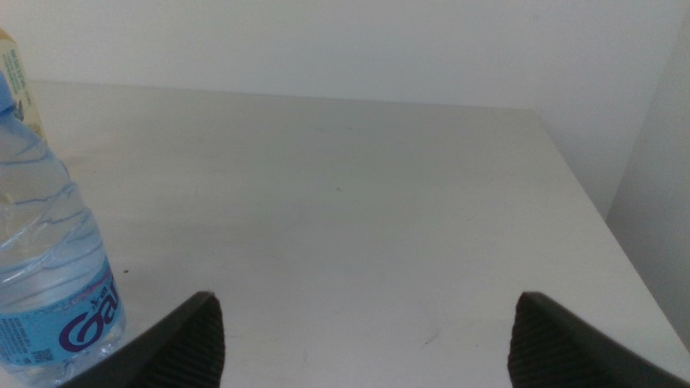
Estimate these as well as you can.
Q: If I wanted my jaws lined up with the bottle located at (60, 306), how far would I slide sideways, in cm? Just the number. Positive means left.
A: 14.0
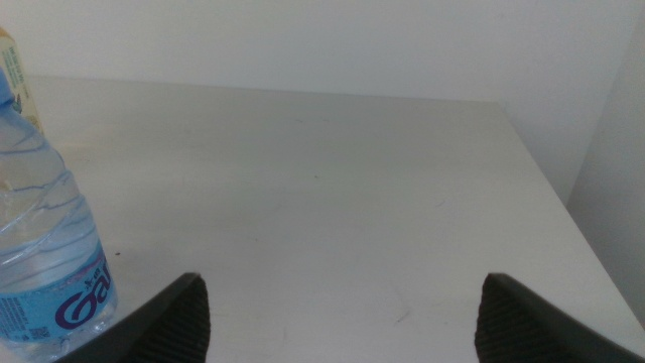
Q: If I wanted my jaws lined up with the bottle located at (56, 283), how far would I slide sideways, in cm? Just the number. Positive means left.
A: 13.9
